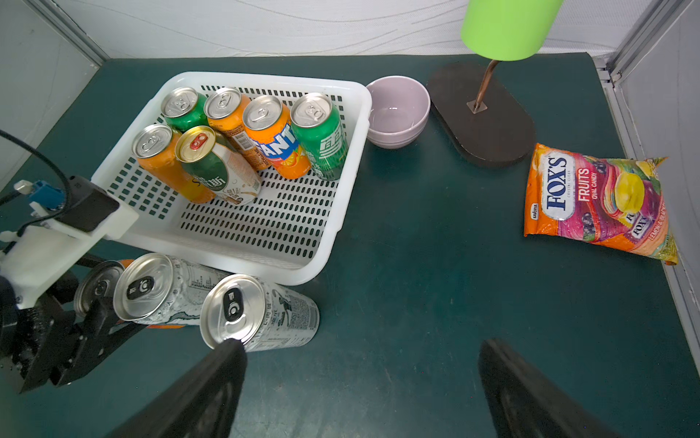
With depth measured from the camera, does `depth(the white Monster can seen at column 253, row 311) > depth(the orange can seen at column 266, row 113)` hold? no
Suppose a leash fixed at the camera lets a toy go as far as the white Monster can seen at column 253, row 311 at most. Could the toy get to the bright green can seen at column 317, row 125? no
